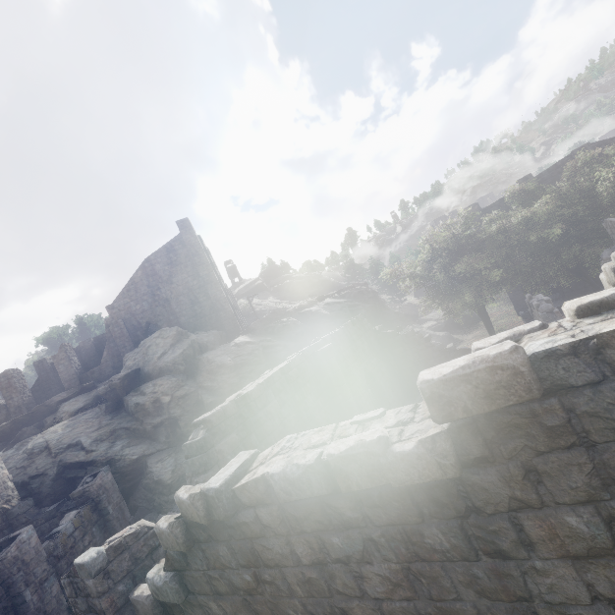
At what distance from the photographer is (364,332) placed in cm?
2087

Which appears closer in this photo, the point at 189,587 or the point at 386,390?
the point at 189,587

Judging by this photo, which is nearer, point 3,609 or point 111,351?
point 3,609

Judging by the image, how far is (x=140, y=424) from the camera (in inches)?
817

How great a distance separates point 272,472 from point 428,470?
1695mm

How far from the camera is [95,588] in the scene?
5.31m

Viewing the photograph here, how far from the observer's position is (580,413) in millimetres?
2188

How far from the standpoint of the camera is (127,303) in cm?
3005

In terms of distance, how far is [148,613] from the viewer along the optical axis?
201 inches

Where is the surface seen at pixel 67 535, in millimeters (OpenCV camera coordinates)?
(-10487, 9994, 13842)

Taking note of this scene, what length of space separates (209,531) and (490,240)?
2541 centimetres

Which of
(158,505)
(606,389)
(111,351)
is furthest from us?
(111,351)

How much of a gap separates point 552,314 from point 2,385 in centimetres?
4065

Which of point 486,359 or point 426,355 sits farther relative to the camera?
point 426,355

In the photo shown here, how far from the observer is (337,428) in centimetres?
365

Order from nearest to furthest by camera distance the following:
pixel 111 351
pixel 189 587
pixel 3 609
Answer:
pixel 189 587, pixel 3 609, pixel 111 351

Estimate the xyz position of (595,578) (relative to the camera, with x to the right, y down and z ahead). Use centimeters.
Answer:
(217, 205, 235)

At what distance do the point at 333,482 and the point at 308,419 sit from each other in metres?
9.23

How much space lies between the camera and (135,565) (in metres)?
5.82

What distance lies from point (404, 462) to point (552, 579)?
1392mm

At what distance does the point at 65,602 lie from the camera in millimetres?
12247

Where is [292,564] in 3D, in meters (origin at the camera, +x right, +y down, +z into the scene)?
(-0.18, 3.00, 3.67)

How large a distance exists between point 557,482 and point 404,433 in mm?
1140
